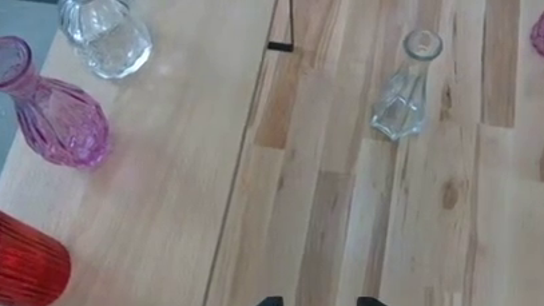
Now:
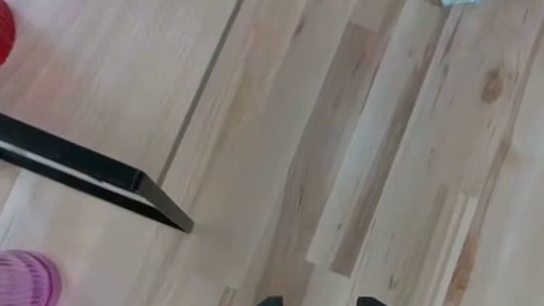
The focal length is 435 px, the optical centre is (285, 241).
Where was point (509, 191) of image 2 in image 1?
[487, 279]
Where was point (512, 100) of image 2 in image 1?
[469, 203]
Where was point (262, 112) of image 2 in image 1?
[264, 258]
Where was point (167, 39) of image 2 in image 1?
[181, 243]
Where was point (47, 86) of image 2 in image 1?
[99, 297]
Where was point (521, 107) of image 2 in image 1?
[478, 206]
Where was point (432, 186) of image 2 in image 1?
[419, 289]
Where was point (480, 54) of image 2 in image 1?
[432, 171]
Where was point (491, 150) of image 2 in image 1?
[462, 248]
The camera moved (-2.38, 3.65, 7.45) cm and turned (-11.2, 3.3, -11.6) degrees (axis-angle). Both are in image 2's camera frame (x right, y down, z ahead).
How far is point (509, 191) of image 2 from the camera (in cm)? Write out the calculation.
In image 1: (487, 279)
Lens distortion: small
Without the rotation = (487, 279) rotated by (11.2, -3.3, 11.6) degrees = (453, 231)
Disparity in x = 453 - 509 = -56 px
Pixels from centre = 453 - 285 = 168 px
Depth = (focal length * move right - pixels from centre * move ahead) / disparity = (435 * (-2.38) - 168 * 7.45) / (-56) = (-1035.3 - 1251.6) / (-56) = -2286.9 / (-56) = 40.8 cm
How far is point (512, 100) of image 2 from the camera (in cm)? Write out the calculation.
In image 1: (469, 203)
Lens distortion: small
Without the rotation = (469, 203) rotated by (11.2, -3.3, 11.6) degrees = (457, 153)
Disparity in x = 457 - 512 = -55 px
Pixels from centre = 457 - 285 = 172 px
Depth = (focal length * move right - pixels from centre * move ahead) / disparity = (435 * (-2.38) - 172 * 7.45) / (-55) = (-1035.3 - 1281.4) / (-55) = -2316.7 / (-55) = 42.1 cm
